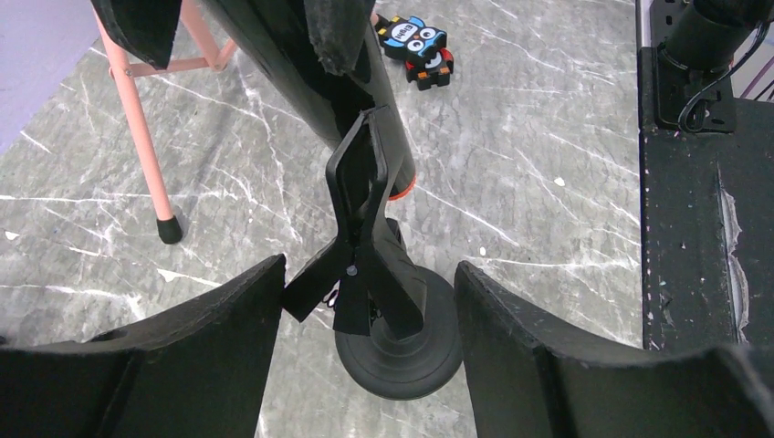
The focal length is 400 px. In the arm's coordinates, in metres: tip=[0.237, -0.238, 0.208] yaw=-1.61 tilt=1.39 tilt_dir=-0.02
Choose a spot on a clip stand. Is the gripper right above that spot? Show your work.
Clip stand: at (423, 349)
Going straight down, the gripper lands at: (369, 267)
Error right in the picture ≈ 0.014 m
Error up in the picture ≈ 0.007 m, ignoring height (the point only appears below the landing spot because of the viewpoint)
Picture right, in the arm's axes = (cos(yaw), sin(yaw)) = (cos(-1.61), sin(-1.61)) = (-0.039, -0.999)
Picture up, in the arm's axes = (-sin(yaw), cos(yaw)) = (0.999, -0.039)
Move = error right · picture right + error up · picture up = 0.014 · (-0.039, -0.999) + 0.007 · (0.999, -0.039) = (0.006, -0.014) m
Target = tip + move = (0.237, -0.238) + (0.006, -0.014) = (0.243, -0.252) m
Distance to move = √(0.006² + (-0.014)²) = 0.015 m
Lined up (within 0.02 m)? 0.015 < 0.02, so yes
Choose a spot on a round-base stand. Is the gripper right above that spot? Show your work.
Round-base stand: at (402, 370)
Going straight down, the gripper lands at: (369, 267)
Error right in the picture ≈ -0.004 m
Error up in the picture ≈ -0.009 m
Picture right, in the arm's axes = (cos(yaw), sin(yaw)) = (cos(-1.61), sin(-1.61)) = (-0.039, -0.999)
Picture up, in the arm's axes = (-sin(yaw), cos(yaw)) = (0.999, -0.039)
Move = error right · picture right + error up · picture up = -0.004 · (-0.039, -0.999) + (-0.009) · (0.999, -0.039) = (-0.009, 0.004) m
Target = tip + move = (0.237, -0.238) + (-0.009, 0.004) = (0.228, -0.234) m
Distance to move = √((-0.009)² + 0.004²) = 0.010 m
Lined up (within 0.02 m)? 0.010 < 0.02, so yes
